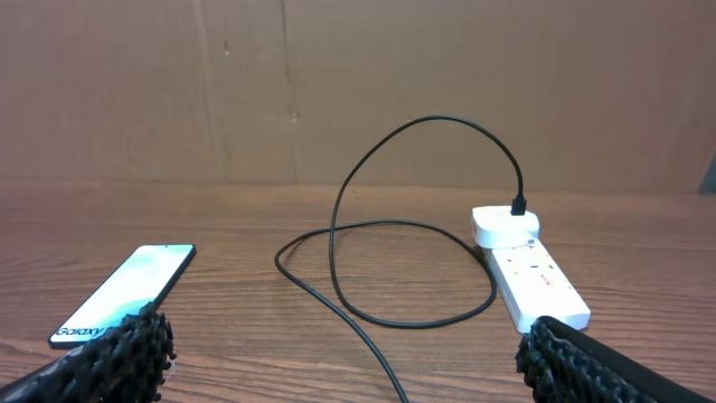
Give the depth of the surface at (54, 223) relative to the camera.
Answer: ~53.8 cm
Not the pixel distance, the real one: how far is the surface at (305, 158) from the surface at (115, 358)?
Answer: ~56.9 cm
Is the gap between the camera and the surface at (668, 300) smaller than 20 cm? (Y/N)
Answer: N
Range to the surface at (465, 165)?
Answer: ~60.4 cm
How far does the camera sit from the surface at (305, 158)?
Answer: ~63.1 cm
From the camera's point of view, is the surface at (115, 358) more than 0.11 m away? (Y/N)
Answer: N
